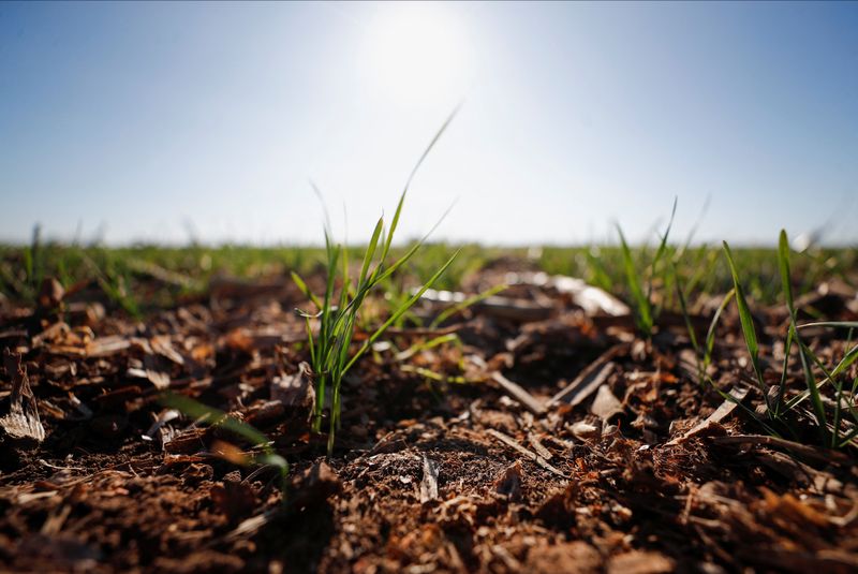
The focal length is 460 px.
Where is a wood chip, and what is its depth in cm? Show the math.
Location: (712, 416)
Opposite edges: (667, 445), (746, 391)
Apparent size = sqrt((746 - 667)^2 + (445 - 391)^2) = 96 px
True size: about 4.4 cm
Depth = focal length * true size / apparent size = 460 * 4.4 / 96 = 21.1 cm
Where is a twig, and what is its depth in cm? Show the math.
Location: (524, 451)
Opposite edges: (486, 429), (565, 476)
Apparent size = sqrt((565 - 486)^2 + (476 - 429)^2) = 92 px
True size: about 4.5 cm
Depth = focal length * true size / apparent size = 460 * 4.5 / 92 = 22.5 cm
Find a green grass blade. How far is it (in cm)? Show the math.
Location: (748, 325)
Opposite edges: (726, 241), (769, 411)
Apparent size = sqrt((769 - 726)^2 + (411 - 241)^2) = 175 px
True size: about 7.4 cm
Depth = focal length * true size / apparent size = 460 * 7.4 / 175 = 19.5 cm
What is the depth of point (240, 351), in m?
0.302
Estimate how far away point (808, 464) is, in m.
0.169
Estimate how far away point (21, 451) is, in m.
0.198
